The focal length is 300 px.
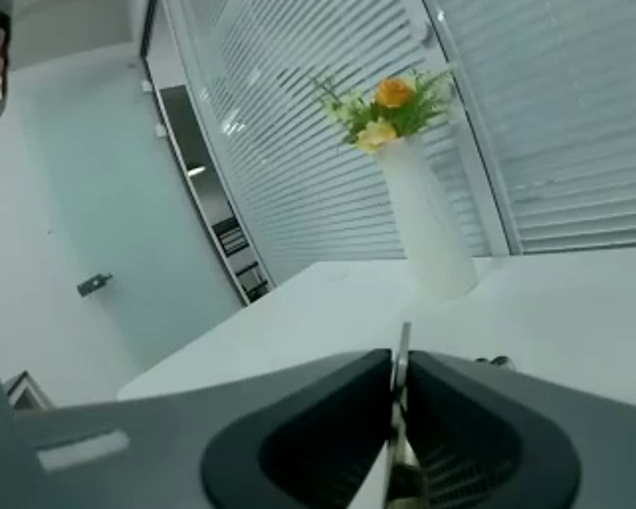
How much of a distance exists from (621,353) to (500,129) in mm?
333

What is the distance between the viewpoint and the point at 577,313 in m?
0.242

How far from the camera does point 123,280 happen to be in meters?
1.852

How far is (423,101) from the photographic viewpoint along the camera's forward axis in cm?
32.1

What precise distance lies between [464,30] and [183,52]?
1.297 meters

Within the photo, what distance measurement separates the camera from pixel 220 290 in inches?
83.87

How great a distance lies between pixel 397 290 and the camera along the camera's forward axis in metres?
0.506

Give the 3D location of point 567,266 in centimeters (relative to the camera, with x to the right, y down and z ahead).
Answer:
(32.5, 2.8, 31.0)

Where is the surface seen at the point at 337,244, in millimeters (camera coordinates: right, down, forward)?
(52, -26, 818)

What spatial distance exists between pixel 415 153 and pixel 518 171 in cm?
17.1

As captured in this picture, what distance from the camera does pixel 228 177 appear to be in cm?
123.4

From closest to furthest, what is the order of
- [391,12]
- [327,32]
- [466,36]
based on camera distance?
[466,36] → [391,12] → [327,32]

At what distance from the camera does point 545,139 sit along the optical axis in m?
0.308

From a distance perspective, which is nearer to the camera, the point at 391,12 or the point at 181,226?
the point at 391,12

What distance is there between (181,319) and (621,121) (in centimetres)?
226.1

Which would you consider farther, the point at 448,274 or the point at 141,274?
the point at 141,274

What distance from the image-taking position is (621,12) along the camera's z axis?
0.503 feet

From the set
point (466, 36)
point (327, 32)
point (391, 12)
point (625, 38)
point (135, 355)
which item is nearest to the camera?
point (625, 38)

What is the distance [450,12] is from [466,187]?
279 millimetres

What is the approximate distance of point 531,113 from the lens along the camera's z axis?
306 mm

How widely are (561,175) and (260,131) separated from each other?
81.4cm

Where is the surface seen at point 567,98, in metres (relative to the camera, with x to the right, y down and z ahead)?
(0.310, -0.195, 0.258)

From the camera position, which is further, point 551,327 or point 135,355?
point 135,355
